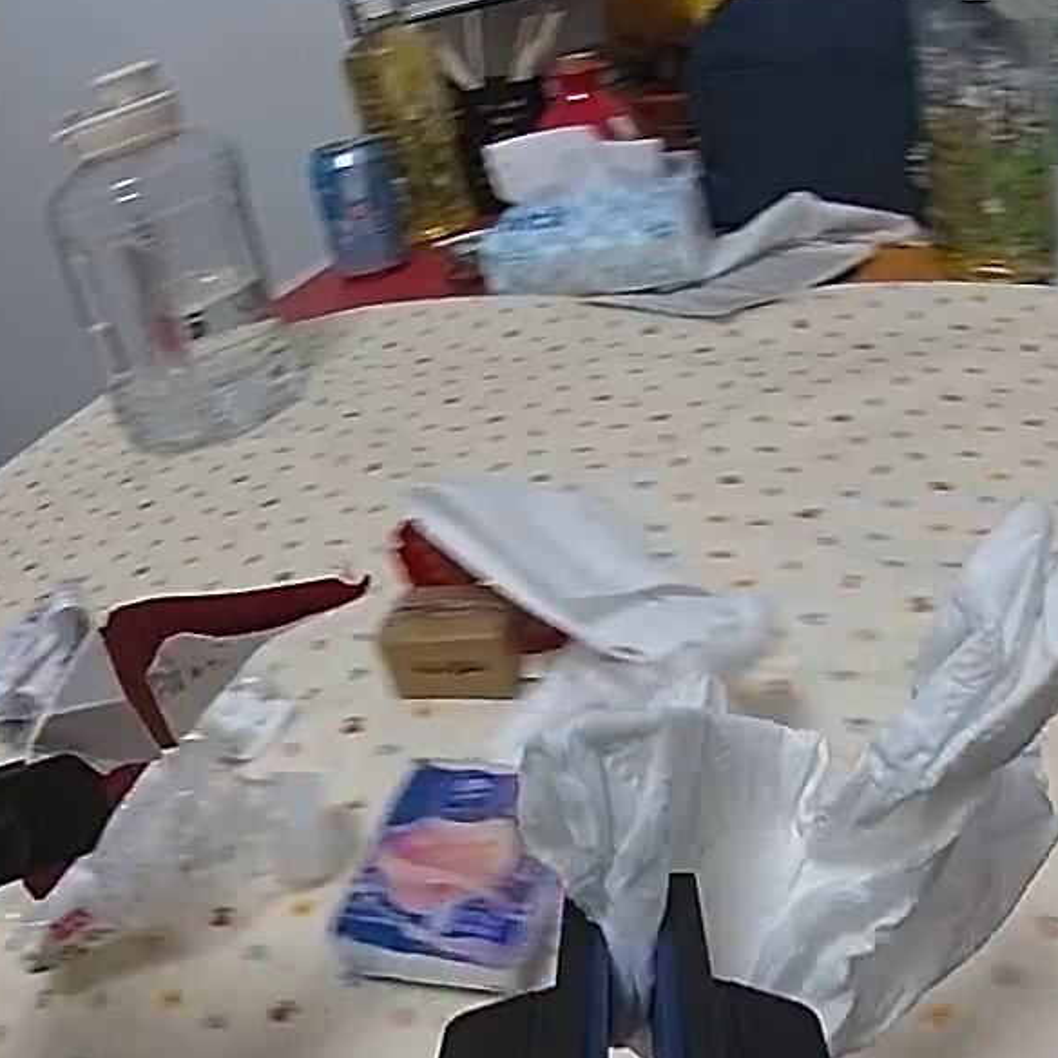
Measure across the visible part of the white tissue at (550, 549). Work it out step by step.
Actual span ≈ 11.1 cm
Opposite edges: (440, 484), (747, 666)
Span in pixels = √((747 − 440)² + (666 − 484)²) = 357 px
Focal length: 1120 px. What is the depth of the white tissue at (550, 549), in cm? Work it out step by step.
Depth = focal length × actual span ÷ span in pixels = 1120 × 11.1 ÷ 357 = 34.8 cm
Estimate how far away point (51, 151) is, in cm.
132.6
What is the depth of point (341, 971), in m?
0.285
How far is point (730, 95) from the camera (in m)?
0.710
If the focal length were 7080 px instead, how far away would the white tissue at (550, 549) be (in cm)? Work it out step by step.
Depth = focal length × actual span ÷ span in pixels = 7080 × 11.1 ÷ 357 = 220.1 cm
